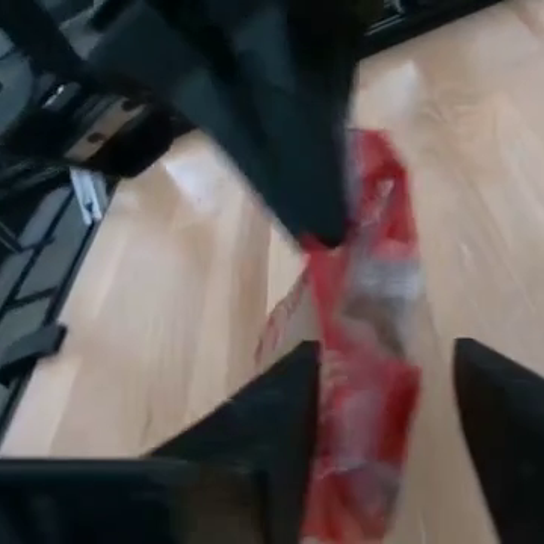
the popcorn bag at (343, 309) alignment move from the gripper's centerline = 0.9 cm left, 0.8 cm up
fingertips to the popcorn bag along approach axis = 0.8 cm
